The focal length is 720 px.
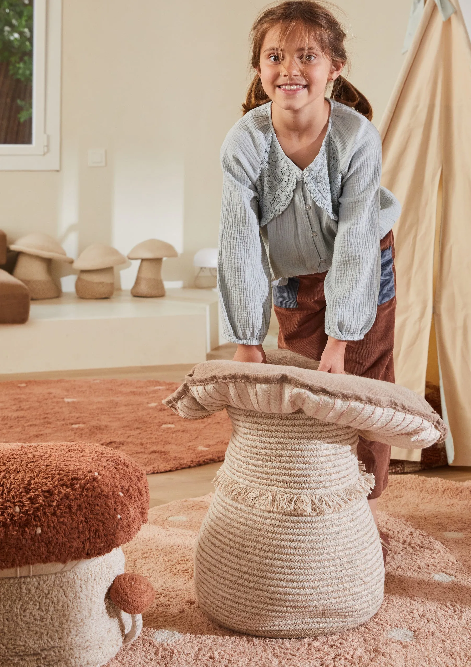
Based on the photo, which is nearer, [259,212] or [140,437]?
[259,212]

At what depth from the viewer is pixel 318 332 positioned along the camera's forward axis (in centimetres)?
143

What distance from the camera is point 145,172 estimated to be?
4.22m

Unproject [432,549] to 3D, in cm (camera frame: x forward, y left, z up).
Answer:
(146, -40, -44)

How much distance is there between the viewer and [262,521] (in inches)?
42.7

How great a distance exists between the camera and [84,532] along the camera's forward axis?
0.94 meters

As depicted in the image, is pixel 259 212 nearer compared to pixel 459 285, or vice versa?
pixel 259 212

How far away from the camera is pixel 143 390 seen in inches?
111

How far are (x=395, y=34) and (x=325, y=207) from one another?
2.26 m

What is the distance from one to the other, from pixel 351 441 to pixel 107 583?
427 mm

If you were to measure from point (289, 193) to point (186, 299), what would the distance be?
106 inches

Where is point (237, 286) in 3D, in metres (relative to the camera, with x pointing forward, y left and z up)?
(1.21, 0.00, 0.08)

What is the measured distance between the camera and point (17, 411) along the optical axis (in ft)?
8.16

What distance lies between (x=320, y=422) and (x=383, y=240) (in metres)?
0.49

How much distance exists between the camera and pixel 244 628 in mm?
1101

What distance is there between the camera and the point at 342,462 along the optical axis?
1130 millimetres

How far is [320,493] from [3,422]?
60.2 inches

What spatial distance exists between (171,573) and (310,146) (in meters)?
0.81

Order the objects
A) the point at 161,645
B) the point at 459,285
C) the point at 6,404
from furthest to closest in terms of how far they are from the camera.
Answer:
the point at 6,404 > the point at 459,285 > the point at 161,645

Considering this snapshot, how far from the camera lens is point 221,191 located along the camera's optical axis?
4501 millimetres

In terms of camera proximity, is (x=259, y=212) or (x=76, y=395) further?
(x=76, y=395)

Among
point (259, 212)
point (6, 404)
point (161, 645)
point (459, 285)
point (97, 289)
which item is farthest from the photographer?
point (97, 289)

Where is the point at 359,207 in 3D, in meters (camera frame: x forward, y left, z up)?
(1.21, -0.21, 0.21)
